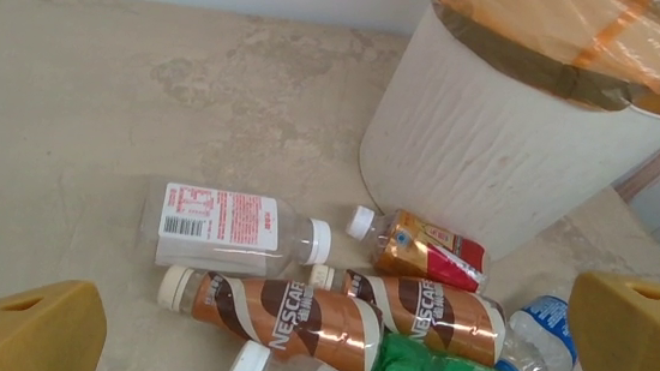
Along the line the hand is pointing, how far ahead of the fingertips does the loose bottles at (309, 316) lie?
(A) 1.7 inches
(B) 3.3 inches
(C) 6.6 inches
C
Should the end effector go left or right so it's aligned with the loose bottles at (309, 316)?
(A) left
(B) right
A
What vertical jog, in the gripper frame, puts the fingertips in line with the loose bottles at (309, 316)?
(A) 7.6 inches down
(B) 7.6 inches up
A
